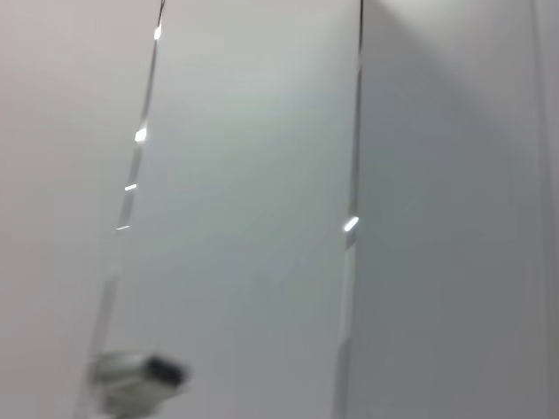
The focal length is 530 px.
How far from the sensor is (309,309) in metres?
0.928

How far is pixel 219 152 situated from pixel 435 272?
410mm

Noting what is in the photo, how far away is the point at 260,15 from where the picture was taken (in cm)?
100.8

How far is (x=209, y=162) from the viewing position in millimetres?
919

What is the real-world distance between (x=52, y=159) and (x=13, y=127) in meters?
0.073

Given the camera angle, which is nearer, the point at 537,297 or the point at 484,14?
the point at 537,297

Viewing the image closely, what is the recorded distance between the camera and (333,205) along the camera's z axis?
3.212 feet

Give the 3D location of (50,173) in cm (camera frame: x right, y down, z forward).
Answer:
(-34.8, -5.5, 82.7)

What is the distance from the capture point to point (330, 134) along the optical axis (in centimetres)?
100.6

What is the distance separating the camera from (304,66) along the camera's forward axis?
101.8 cm

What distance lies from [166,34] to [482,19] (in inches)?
20.34

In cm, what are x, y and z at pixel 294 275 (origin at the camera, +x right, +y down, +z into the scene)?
(2.6, 11.4, 93.0)

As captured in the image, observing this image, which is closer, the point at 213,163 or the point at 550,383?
the point at 550,383

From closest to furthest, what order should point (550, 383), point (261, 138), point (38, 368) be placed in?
1. point (550, 383)
2. point (38, 368)
3. point (261, 138)

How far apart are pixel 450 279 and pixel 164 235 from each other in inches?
17.54

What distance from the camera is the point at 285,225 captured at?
3.089ft

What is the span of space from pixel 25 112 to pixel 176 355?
17.31 inches

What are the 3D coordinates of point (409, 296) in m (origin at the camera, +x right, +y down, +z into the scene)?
(0.195, 0.130, 0.800)

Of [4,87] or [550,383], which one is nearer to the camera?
[550,383]

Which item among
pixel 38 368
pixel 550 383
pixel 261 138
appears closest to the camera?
pixel 550 383

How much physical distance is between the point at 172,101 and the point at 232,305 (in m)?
0.359

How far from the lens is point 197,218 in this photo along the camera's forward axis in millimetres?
894

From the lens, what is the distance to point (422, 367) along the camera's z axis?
75.4 centimetres
